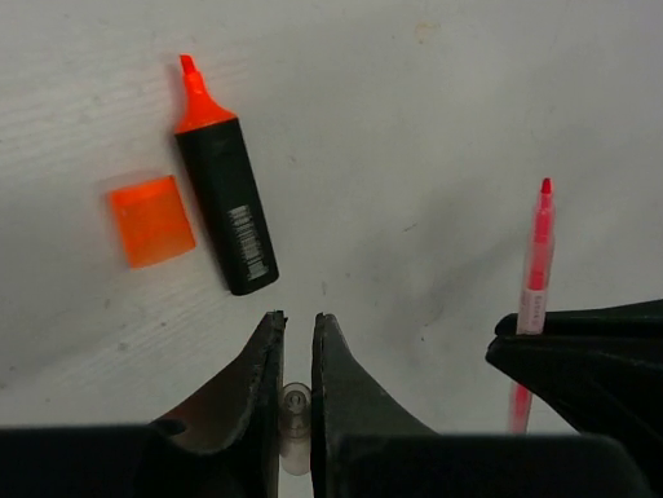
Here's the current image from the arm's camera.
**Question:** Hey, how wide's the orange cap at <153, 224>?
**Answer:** Roughly 2.5 centimeters

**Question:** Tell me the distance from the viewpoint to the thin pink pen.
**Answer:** Roughly 18.1 centimeters

